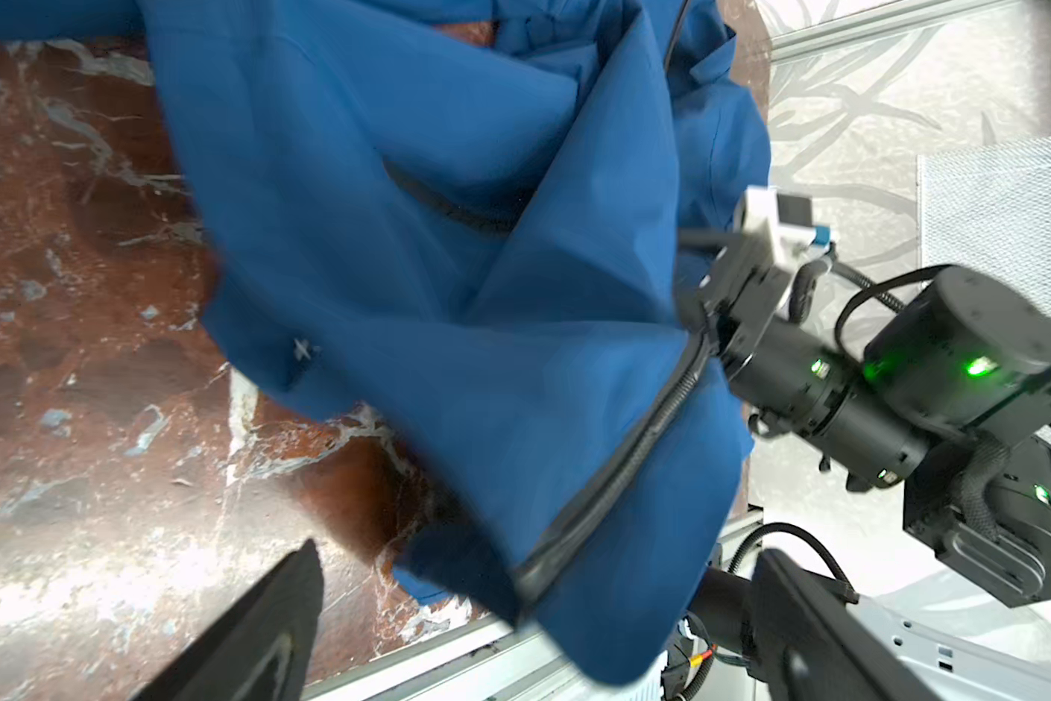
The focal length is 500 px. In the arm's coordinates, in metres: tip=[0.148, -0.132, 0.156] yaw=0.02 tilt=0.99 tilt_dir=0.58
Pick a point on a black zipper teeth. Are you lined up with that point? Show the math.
Black zipper teeth: pixel (634, 455)
Going straight down, the gripper lands at: (207, 437)
Gap right in the picture: about 0.081 m
Gap up in the picture: about -0.002 m
Picture right, in the arm's axes = (cos(yaw), sin(yaw)) = (cos(0.02), sin(0.02)) = (1.000, 0.020)
Picture up, in the arm's axes = (-sin(yaw), cos(yaw)) = (-0.020, 1.000)
Move = gap right * picture right + gap up * picture up = 0.081 * (1.000, 0.020) + (-0.002) * (-0.020, 1.000) = (0.081, 0.000) m
Goal = tip + move = (0.148, -0.132) + (0.081, 0.000) = (0.229, -0.132) m
Distance to move = sqrt(0.081^2 + 0.000^2) = 0.081 m
Lined up (within 0.02 m)? 0.081 >= 0.02, so no
